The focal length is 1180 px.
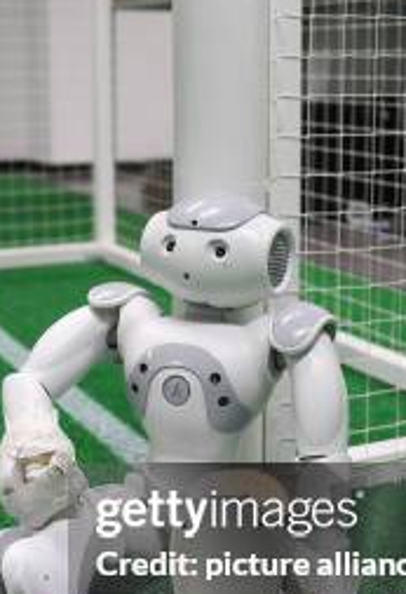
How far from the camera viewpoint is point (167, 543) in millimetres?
1739

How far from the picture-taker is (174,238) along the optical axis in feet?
4.95

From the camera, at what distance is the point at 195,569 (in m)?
1.50

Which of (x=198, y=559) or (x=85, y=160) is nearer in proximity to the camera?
(x=198, y=559)

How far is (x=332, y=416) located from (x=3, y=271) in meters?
3.30

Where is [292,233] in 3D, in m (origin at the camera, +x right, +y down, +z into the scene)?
(0.12, -0.08, 1.58)

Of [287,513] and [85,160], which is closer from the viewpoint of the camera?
[287,513]

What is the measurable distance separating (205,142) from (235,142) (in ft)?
0.14

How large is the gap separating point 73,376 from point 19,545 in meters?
0.25

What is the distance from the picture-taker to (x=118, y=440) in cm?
257

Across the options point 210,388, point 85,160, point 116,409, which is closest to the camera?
point 210,388

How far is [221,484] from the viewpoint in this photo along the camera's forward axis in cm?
152

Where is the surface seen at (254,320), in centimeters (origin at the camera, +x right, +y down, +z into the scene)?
(7, 3, 156)

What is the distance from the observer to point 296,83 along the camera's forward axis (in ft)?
6.11

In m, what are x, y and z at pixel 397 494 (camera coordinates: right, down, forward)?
(0.37, 0.37, 2.25)

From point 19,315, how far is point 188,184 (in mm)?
2335

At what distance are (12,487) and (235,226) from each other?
0.46m

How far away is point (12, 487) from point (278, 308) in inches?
16.8

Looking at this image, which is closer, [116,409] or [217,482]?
[217,482]

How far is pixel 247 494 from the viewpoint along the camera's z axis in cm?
153

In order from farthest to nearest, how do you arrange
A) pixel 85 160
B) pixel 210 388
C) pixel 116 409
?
1. pixel 85 160
2. pixel 116 409
3. pixel 210 388

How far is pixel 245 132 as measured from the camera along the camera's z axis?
1.55 m

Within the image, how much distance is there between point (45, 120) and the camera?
26.3 feet
